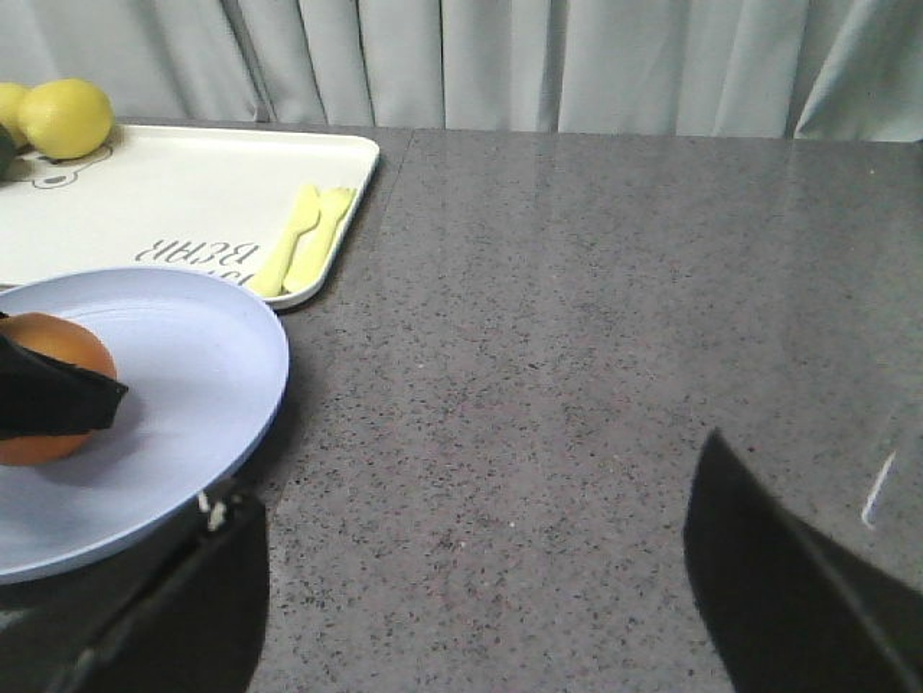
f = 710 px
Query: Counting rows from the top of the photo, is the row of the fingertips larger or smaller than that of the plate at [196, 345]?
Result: The row number is larger for the fingertips.
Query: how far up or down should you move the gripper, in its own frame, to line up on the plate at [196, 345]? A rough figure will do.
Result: It's 9 centimetres down.
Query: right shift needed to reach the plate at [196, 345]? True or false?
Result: False
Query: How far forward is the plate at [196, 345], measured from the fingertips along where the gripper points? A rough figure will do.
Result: Still 30 centimetres.
